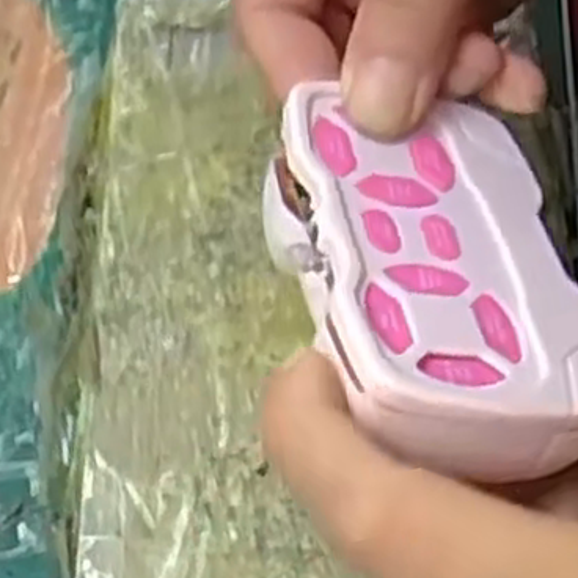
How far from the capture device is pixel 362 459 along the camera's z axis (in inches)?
6.82

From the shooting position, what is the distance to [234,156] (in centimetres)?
30.2

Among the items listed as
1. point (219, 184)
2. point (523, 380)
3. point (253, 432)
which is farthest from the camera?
point (219, 184)

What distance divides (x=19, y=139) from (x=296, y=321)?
11.3 cm

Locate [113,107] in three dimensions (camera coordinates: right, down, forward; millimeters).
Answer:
(-48, -49, 311)

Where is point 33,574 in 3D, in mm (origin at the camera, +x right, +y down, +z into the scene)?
(-59, 66, 252)

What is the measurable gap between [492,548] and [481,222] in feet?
0.28

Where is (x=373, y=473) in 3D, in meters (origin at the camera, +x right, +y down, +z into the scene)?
(0.013, 0.028, 0.170)

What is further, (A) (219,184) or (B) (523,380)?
(A) (219,184)

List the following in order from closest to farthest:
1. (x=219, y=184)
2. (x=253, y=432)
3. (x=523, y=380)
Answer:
(x=523, y=380) < (x=253, y=432) < (x=219, y=184)

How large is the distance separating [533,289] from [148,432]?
0.09 metres

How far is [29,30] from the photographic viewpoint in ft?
1.17

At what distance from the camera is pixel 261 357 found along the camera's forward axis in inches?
10.46

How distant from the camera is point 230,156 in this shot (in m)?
0.30

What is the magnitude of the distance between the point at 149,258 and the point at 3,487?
6.7 cm

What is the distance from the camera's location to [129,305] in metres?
0.27

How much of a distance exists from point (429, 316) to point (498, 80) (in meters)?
0.07

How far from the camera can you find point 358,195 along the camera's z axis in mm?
223

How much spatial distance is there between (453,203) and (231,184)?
0.269 ft

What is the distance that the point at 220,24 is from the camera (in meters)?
0.33

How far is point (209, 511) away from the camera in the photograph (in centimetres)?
24.1

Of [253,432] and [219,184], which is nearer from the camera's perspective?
[253,432]
